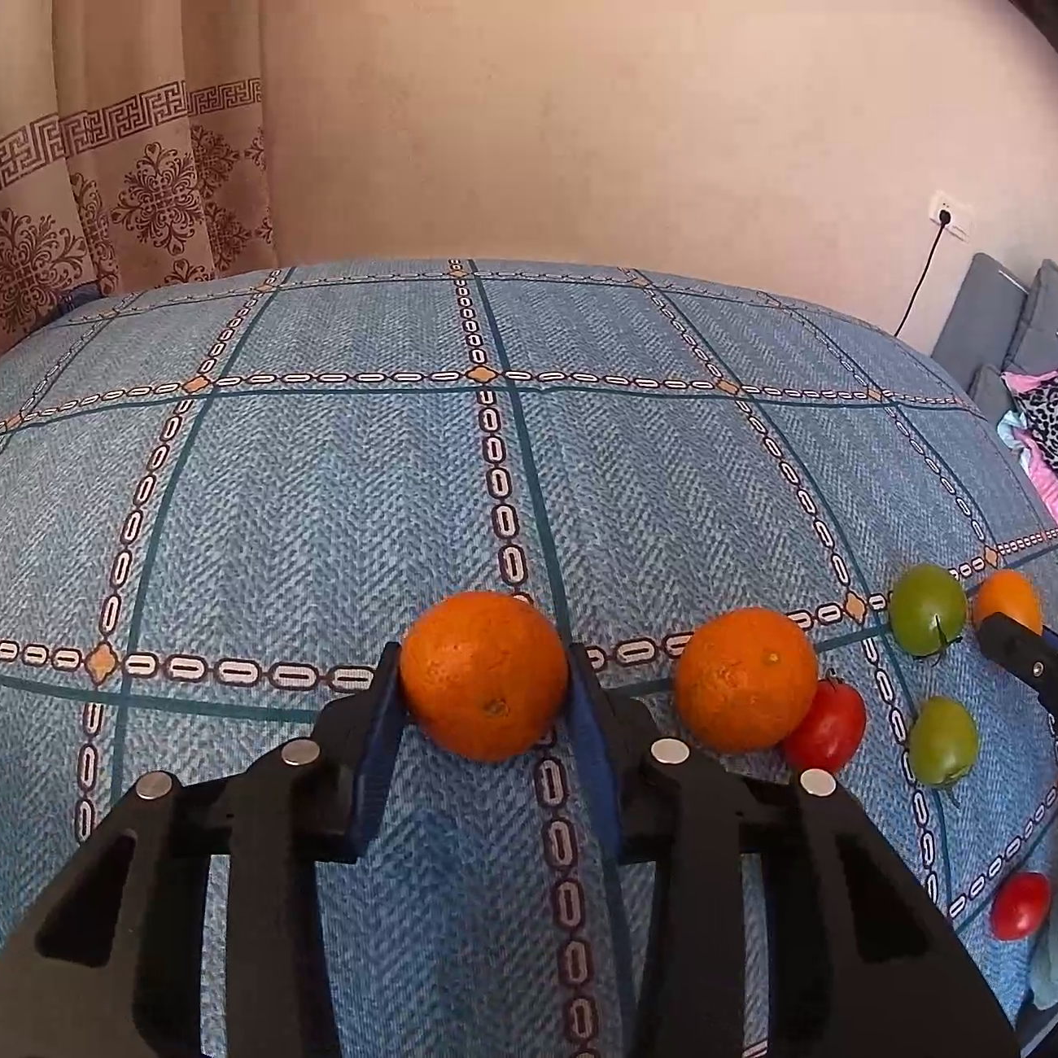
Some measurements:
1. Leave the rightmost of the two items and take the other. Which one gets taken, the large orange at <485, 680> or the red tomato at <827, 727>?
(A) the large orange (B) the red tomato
(A) the large orange
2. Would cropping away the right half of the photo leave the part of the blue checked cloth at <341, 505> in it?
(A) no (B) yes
(B) yes
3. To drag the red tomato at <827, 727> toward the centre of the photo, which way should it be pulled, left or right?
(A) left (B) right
(A) left
